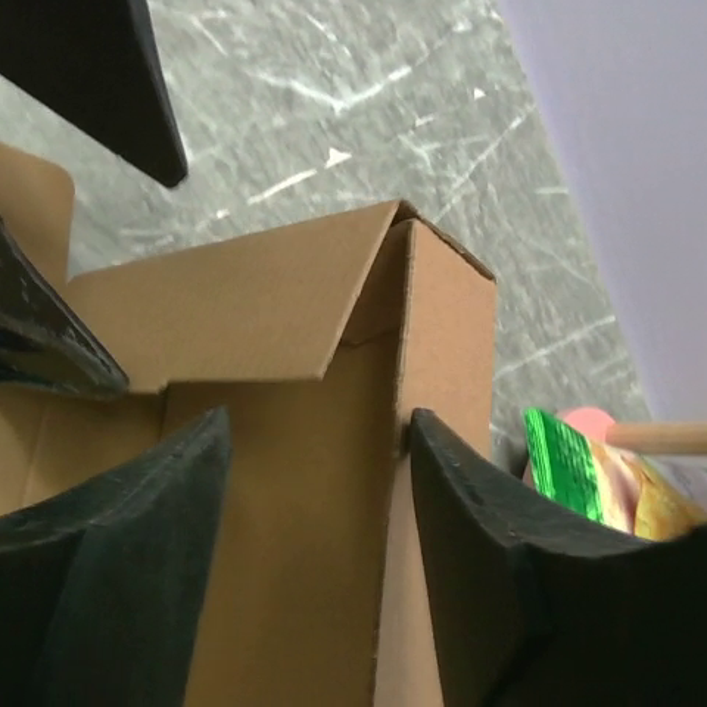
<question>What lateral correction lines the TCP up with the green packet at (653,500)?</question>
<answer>23.8 centimeters right</answer>
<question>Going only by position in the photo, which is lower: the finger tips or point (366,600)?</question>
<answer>point (366,600)</answer>
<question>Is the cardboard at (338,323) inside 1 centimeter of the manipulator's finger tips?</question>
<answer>nope</answer>
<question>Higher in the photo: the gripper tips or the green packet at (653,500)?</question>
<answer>the gripper tips</answer>
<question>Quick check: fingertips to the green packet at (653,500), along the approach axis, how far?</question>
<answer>10.8 centimeters</answer>
